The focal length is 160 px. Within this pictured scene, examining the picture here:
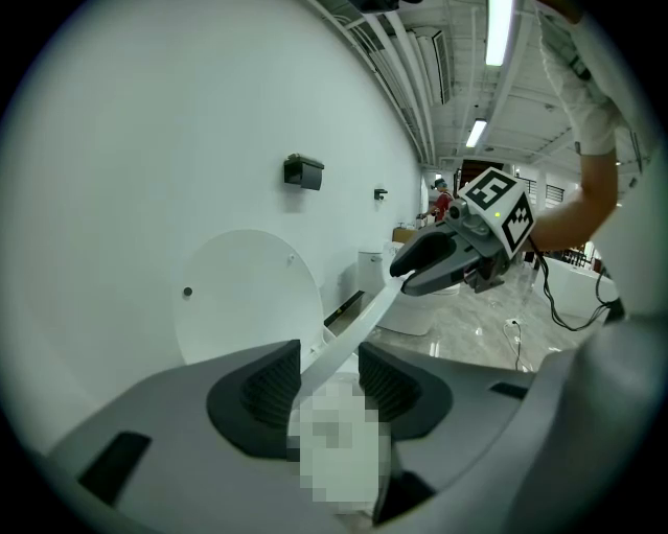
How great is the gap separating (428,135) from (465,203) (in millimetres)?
3410

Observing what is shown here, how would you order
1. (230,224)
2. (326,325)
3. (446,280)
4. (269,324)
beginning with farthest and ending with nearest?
(326,325)
(230,224)
(269,324)
(446,280)

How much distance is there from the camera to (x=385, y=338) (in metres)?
1.11

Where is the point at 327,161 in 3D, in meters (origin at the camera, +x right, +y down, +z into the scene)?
(-0.036, -0.643, 0.850)

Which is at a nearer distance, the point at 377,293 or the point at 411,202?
the point at 377,293

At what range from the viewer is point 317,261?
968 mm

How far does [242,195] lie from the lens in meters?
0.52

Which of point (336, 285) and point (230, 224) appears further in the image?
point (336, 285)

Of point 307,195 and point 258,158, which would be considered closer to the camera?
point 258,158

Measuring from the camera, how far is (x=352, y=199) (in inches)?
45.79

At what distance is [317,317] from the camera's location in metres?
0.48

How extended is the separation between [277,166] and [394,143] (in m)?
2.02

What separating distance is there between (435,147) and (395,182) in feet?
7.68

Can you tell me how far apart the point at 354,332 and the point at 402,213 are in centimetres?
289.7

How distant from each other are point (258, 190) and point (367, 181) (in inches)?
41.91

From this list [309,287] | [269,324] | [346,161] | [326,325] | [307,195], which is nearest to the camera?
[269,324]

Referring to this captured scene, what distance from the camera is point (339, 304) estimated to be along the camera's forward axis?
131.9 cm

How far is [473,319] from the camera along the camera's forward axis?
1135mm

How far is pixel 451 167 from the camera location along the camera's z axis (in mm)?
3521

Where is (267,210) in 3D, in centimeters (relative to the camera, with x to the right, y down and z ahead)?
(-28.6, -24.3, 62.2)

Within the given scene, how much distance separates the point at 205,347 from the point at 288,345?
0.28m

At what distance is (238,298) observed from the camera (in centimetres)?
30.7

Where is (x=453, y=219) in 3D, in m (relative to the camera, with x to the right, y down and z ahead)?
(0.166, -0.065, 0.184)
